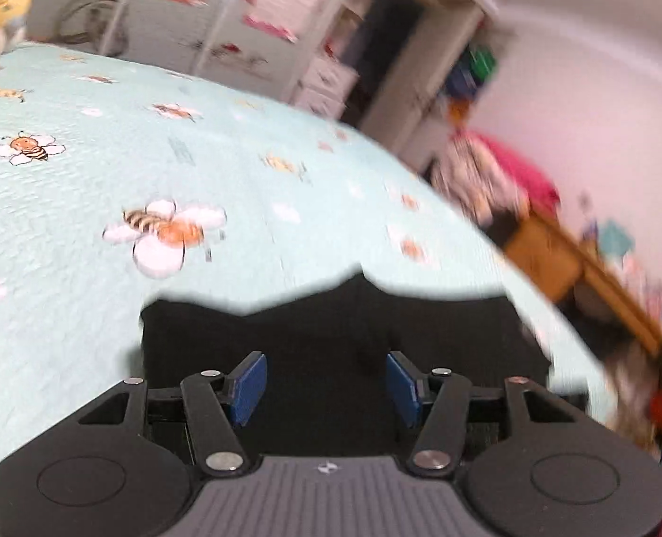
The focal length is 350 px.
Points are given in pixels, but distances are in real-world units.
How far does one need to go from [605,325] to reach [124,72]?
2418 mm

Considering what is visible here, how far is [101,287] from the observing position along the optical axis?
0.996 feet

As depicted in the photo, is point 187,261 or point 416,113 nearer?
point 187,261

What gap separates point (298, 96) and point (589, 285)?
2350mm

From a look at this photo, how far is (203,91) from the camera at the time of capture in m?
1.16

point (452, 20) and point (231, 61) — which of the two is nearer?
point (231, 61)

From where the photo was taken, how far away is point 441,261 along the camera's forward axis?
2.759 feet

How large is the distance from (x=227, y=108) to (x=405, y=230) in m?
0.72

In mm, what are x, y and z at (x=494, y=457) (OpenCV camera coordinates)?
(32, 37, 56)

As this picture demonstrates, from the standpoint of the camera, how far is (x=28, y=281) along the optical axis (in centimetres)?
25.1

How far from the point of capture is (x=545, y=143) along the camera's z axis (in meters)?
2.12

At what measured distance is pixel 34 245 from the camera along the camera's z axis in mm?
286

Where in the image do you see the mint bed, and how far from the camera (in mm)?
[73, 199], 377 mm

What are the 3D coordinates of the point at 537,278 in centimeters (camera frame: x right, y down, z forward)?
(108.9, 5.0, 162.6)

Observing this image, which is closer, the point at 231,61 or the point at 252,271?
the point at 252,271

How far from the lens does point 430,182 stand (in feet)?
6.90

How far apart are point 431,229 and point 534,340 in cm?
52.2

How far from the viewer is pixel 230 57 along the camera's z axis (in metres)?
2.10
